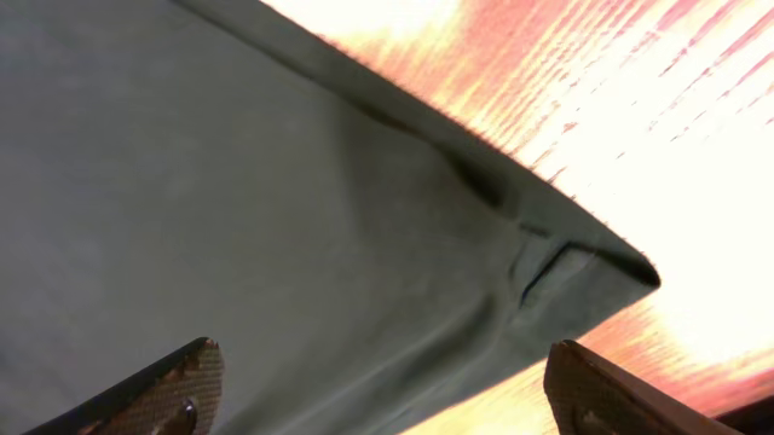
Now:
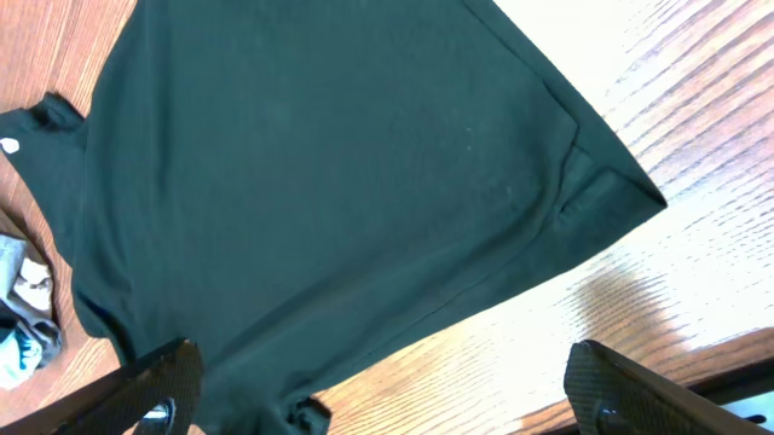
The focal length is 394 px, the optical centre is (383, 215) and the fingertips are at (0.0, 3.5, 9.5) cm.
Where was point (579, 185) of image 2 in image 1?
[538, 270]
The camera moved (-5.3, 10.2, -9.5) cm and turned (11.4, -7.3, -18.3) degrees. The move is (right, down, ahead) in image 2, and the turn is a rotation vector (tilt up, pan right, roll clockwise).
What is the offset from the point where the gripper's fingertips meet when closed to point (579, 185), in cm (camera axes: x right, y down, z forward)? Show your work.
Match in image 1: (538, 270)
Lens distortion: small
Corrected for the turn = (538, 270) rotated by (-11.4, 7.3, 18.3) degrees = (569, 420)
Disparity in y = 420 - 185 = 235 px
Pixels from centre = 420 - 215 = 205 px
Depth = (focal length * move down - pixels from centre * move ahead) / disparity = (394 * 10.2 - 205 * (-9.5)) / 235 = (4018.8 - (-1947.5)) / 235 = 5966.3 / 235 = 25.4 cm
Right of the camera ≈ 12.8 cm
Down from the camera ≈ -2.0 cm
From the fingertips = (right, down, depth) - fingertips = (12.8, -2.0, 25.4) - (0.0, 3.5, 9.5) = (12.8, -5.5, 15.9) cm
Is that point where the fingertips would close? no
